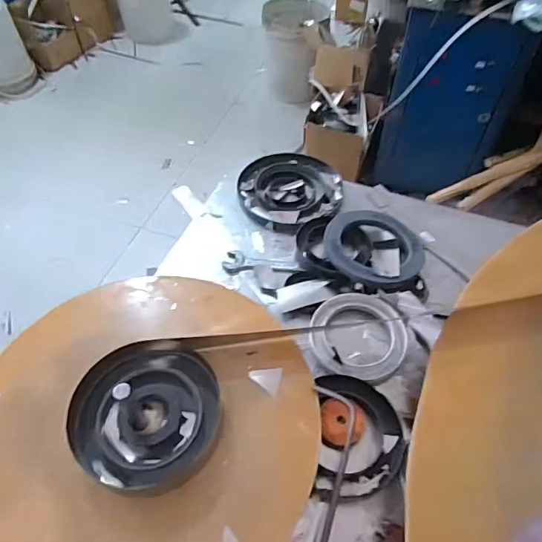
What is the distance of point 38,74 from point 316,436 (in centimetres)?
260.7

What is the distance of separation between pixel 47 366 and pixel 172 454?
19.1cm

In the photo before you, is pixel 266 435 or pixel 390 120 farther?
pixel 390 120

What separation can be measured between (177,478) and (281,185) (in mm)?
534

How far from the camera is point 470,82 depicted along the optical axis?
149.6cm

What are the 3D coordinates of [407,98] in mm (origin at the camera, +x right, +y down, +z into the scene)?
(483, -609, 1590)

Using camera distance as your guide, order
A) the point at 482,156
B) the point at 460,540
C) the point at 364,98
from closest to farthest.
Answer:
the point at 460,540 → the point at 482,156 → the point at 364,98

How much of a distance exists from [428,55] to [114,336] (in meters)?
1.385

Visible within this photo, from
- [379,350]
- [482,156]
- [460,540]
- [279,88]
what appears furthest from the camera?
[279,88]

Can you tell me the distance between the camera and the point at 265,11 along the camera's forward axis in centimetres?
210.2

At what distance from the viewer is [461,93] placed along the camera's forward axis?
59.84 inches

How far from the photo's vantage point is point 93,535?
0.440 metres

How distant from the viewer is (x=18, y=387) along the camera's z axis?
52.3cm

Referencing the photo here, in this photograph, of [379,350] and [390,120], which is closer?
[379,350]

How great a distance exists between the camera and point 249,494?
46.6 cm

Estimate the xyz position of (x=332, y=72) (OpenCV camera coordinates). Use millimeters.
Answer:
(258, -827, 1876)

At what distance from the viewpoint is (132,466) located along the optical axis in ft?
1.556

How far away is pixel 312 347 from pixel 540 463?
0.290 metres

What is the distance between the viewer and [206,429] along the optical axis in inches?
19.50

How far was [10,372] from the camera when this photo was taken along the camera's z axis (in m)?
0.530

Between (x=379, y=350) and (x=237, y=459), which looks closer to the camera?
(x=237, y=459)

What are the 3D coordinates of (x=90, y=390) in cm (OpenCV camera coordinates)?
(-20.2, 13.4, 50.3)

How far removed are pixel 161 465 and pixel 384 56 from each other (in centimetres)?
197.3
